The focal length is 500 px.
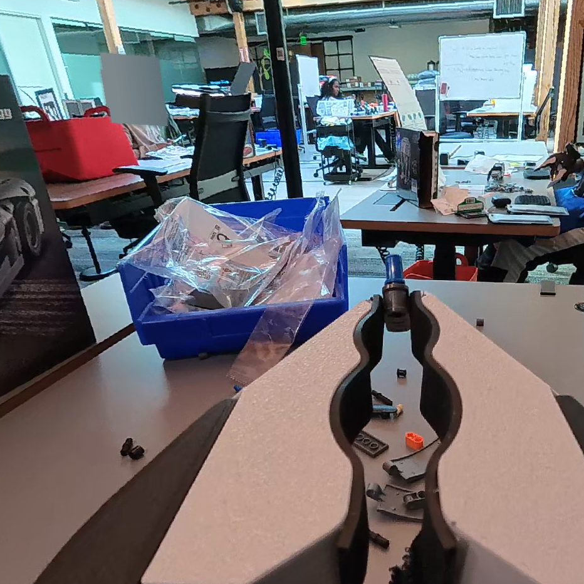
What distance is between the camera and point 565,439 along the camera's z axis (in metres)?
0.075

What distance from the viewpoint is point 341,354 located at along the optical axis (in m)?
0.106

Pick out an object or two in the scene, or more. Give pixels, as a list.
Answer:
- blue pin [393,276]

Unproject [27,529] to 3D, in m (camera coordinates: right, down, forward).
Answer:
(-0.160, 0.153, 0.344)

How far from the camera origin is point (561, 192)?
6.728ft

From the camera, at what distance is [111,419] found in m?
0.455

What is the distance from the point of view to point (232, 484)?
78 mm

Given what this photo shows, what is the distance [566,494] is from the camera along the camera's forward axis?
65 millimetres

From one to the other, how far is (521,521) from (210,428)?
54 millimetres

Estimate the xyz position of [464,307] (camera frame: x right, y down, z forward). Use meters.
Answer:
(0.212, 0.021, 0.578)

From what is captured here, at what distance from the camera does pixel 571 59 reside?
3.276 m

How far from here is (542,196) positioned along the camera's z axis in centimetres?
186.1
